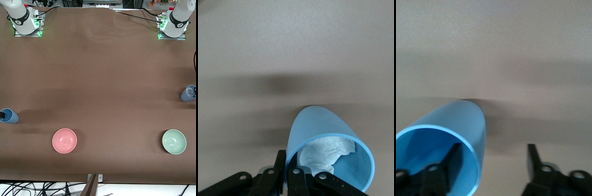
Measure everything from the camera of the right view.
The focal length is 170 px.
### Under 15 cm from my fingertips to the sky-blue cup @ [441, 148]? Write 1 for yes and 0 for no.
1

